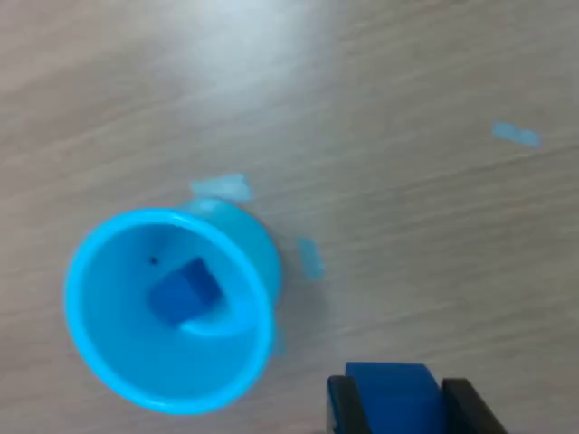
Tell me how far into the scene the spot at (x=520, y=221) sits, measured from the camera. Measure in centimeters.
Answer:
~29.2 centimeters
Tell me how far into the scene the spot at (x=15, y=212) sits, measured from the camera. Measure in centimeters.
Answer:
~34.1 centimeters
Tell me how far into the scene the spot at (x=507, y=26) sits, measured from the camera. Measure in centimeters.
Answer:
~27.3 centimeters
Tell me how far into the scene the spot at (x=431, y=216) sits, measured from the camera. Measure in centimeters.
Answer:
~29.9 centimeters
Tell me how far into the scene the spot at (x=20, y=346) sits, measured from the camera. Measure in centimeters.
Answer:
~36.2 centimeters
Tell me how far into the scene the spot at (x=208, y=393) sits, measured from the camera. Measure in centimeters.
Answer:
~26.5 centimeters
